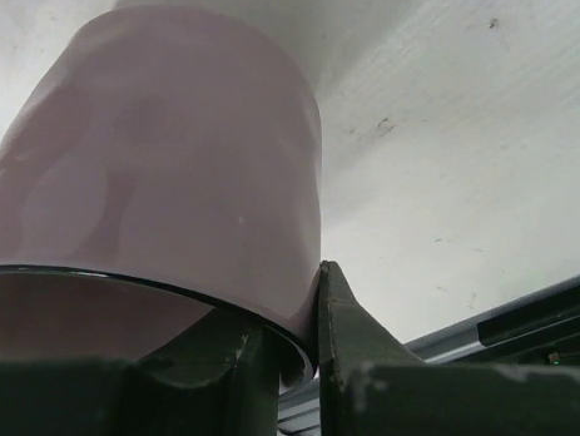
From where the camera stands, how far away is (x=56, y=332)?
143 mm

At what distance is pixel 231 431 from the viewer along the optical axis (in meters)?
0.07

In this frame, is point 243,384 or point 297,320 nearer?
point 243,384

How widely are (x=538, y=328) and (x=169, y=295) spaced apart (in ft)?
0.70

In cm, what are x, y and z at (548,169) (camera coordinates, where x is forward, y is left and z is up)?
(18.9, -10.2, 1.9)

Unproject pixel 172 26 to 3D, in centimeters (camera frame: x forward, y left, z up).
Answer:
(12.6, 3.0, 4.9)

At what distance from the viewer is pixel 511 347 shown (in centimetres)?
29.3

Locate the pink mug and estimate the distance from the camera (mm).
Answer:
[157,169], 96 mm

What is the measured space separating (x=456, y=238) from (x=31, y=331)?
0.579 feet

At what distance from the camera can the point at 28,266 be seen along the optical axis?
81 millimetres

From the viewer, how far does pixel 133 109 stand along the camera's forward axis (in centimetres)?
10.4

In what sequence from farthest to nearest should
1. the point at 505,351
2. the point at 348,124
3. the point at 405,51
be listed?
1. the point at 505,351
2. the point at 348,124
3. the point at 405,51

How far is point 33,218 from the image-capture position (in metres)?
0.09

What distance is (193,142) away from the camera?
0.10 metres

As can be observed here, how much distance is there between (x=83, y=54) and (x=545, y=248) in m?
0.21

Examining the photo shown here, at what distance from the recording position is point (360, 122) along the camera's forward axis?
0.18 metres

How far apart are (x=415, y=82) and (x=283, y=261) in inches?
3.70

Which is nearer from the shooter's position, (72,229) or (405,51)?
(72,229)
